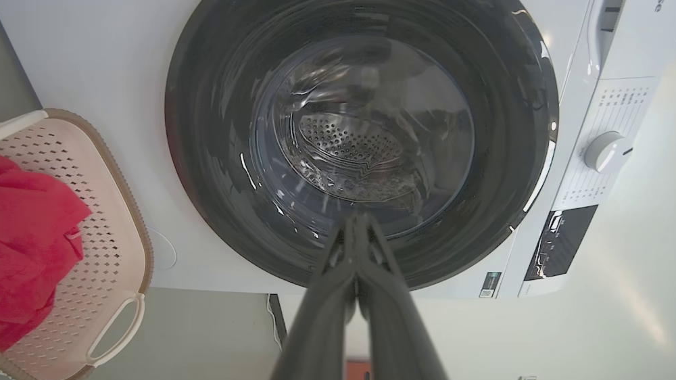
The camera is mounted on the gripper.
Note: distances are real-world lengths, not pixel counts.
dist the spot at x=432, y=262 to the spot at x=239, y=19?
41.8 cm
dist the spot at x=7, y=219 to the spot at x=435, y=249?
53.7 cm
dist the spot at x=238, y=208 to the spot at x=165, y=74?
20.4 cm
How far off is the spot at x=238, y=208 from whoever took this picture?
49.4 cm
I'd like the distance from the camera to the spot at x=165, y=74.
42.4 cm
From where this photo was taken, how far away is the spot at x=435, y=249?
49.4 cm
Does the spot at x=432, y=262 sit beyond the 100 cm mark from the camera?
No
depth of the spot at x=7, y=219
37.5 cm
